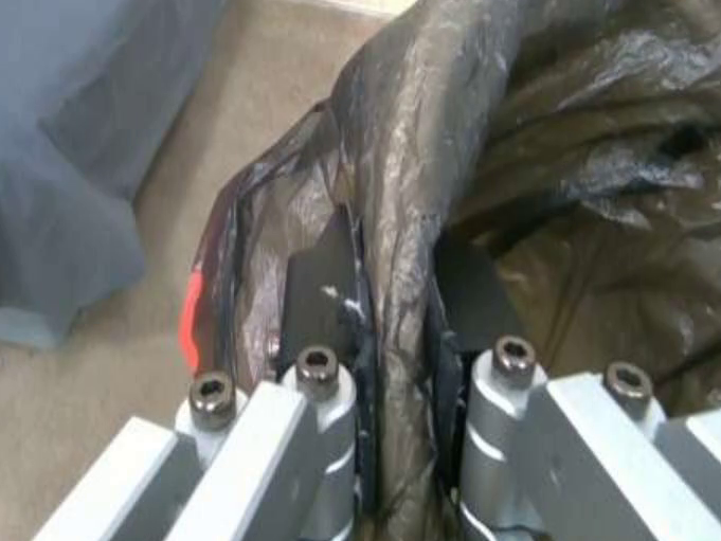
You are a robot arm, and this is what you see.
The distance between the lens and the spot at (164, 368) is six hundred eighteen millimetres.
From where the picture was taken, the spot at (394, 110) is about one hundred twenty-six millimetres away.
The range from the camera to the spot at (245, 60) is nine hundred eighty-six millimetres.
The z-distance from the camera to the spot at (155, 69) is five hundred ninety-nine millimetres.
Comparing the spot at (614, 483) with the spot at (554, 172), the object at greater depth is the spot at (554, 172).
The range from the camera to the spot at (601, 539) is seventy-seven millimetres.
